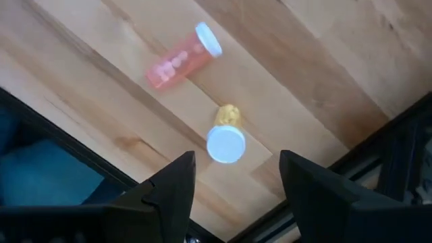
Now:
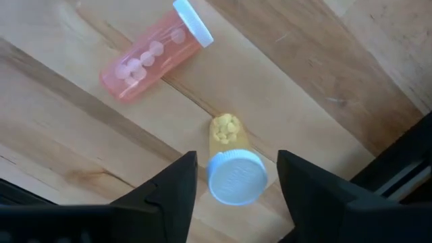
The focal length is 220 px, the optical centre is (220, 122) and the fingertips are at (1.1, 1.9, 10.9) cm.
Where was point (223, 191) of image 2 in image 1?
[215, 151]
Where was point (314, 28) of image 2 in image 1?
[299, 47]
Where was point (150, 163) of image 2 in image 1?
[172, 136]
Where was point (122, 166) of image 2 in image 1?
[153, 137]
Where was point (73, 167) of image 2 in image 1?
[120, 135]
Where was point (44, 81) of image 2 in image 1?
[108, 73]
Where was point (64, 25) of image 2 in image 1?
[125, 37]
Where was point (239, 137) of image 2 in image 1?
[238, 122]
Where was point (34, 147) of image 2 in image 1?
[97, 118]
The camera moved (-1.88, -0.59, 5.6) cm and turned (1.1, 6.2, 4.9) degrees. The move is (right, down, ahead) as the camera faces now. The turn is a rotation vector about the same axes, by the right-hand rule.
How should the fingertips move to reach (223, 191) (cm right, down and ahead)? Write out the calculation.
Same point in image 1: (215, 151)
Lens distortion: small
With the camera's turn undone = (215, 151) rotated by (-1.1, -6.2, -4.9) degrees = (194, 157)
Shift in y = 157 - 191 = -34 px
Pixels from centre = 157 - 122 = 35 px
Depth = (focal length · move down - pixels from centre · move ahead) / shift = (220 · (-0.59) - 35 · 5.6) / (-34) = (-129.8 - 196) / (-34) = -325.8 / (-34) = 9.6 cm
Right of the camera = (x - centre x) · depth / focal length = (223 - 220) · 9.6 / 220 = 0.1 cm
Down from the camera = (y - centre y) · depth / focal length = (191 - 122) · 9.6 / 220 = 3.0 cm
Offset = (right, down, depth) - fingertips = (0.1, 3.0, 9.6) - (1.1, 1.9, 10.9) = (-1.0, 1.1, -1.3) cm
Would the fingertips close on that exact spot? yes
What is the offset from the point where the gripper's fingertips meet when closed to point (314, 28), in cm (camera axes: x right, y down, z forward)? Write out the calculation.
Same point in image 1: (299, 47)
Lens distortion: small
With the camera's turn undone = (299, 47) rotated by (-1.1, -6.2, -4.9) degrees = (266, 49)
Shift in x = 266 - 314 = -48 px
Pixels from centre = 266 - 220 = 46 px
Depth = (focal length · move right - pixels from centre · move ahead) / shift = (220 · (-1.88) - 46 · 5.6) / (-48) = (-413.6 - 257.6) / (-48) = -671.2 / (-48) = 14.0 cm
Right of the camera = (x - centre x) · depth / focal length = (314 - 220) · 14.0 / 220 = 6.0 cm
Down from the camera = (y - centre y) · depth / focal length = (28 - 122) · 14.0 / 220 = -6.0 cm
Offset = (right, down, depth) - fingertips = (6.0, -6.0, 14.0) - (1.1, 1.9, 10.9) = (4.9, -7.9, 3.1) cm
Would the fingertips close on that exact spot? no
